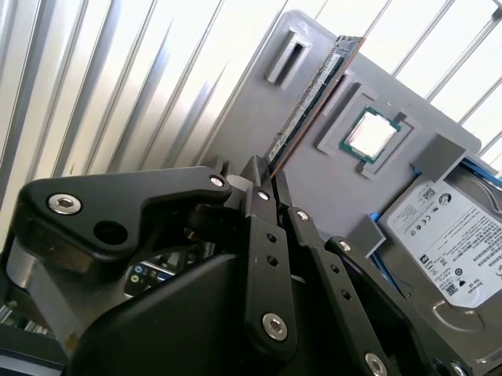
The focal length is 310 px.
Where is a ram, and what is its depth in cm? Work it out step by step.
Location: (309, 98)
Opposite edges: (269, 166), (352, 37)
Size in the image = √((352 − 269)² + (166 − 37)²) = 153 px
True size ≈ 6.8 cm
Distance from the camera = focal length × true size ÷ size in the image = 310 × 6.8 ÷ 153 = 13.8 cm
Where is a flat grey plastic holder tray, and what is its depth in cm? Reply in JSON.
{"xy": [329, 199], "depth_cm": 28.7}
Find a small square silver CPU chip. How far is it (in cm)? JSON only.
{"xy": [370, 133], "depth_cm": 24.6}
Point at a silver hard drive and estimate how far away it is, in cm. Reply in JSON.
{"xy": [447, 236], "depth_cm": 22.4}
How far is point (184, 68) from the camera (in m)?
0.23
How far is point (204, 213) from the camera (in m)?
0.10
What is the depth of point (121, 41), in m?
0.23
